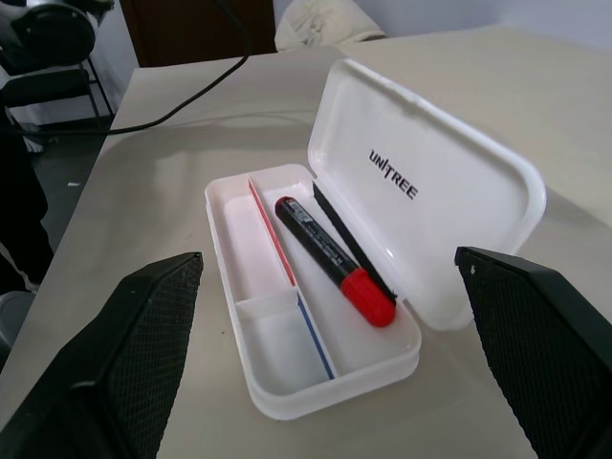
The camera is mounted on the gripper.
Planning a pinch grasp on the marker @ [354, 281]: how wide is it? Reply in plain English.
The real-world width of the marker @ [354, 281] is close to 1.6 cm.
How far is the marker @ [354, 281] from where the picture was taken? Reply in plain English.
From where the picture was taken, the marker @ [354, 281] is about 20.6 cm away.
